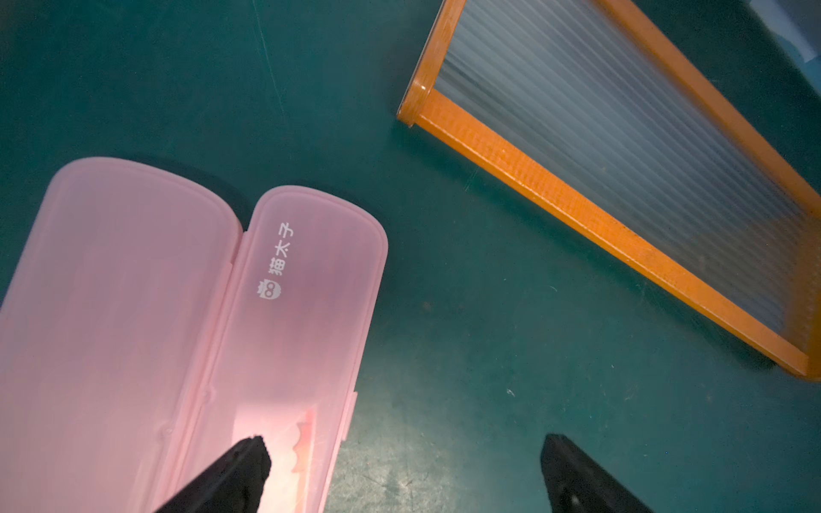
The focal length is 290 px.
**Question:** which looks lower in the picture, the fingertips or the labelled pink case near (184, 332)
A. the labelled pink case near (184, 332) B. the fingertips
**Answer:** B

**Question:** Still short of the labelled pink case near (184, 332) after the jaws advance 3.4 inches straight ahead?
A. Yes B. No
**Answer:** B

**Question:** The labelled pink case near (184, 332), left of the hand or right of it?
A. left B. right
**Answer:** A

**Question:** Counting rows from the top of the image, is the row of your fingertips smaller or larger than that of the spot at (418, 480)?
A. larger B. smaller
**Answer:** B

